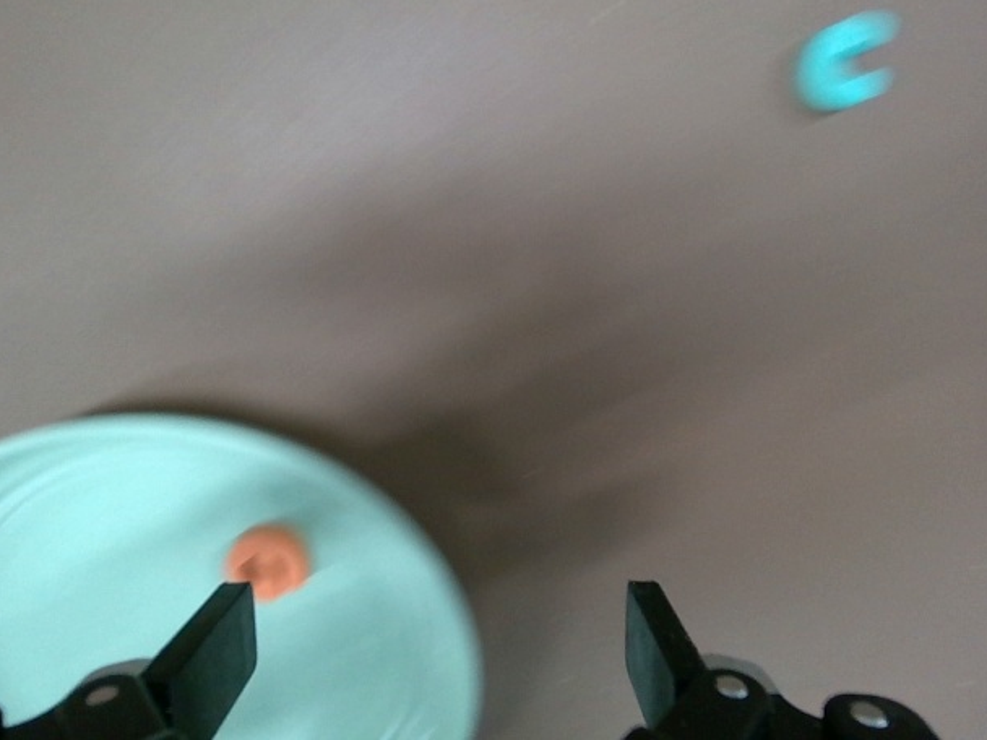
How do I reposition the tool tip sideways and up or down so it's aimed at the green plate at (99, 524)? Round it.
Left 11 cm, up 0 cm.

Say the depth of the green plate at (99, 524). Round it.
Roughly 20 cm.

